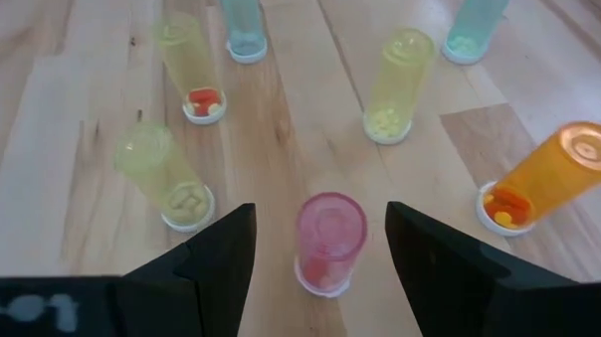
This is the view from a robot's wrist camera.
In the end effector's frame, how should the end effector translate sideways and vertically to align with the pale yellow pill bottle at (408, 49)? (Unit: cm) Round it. 4 centimeters to the right, 5 centimeters up.
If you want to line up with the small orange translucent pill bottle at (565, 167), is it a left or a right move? Right.
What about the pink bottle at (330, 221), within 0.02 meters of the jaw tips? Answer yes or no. Yes.
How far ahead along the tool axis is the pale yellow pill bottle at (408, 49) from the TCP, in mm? 53 millimeters.
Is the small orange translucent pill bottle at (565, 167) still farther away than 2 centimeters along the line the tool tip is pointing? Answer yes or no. No.
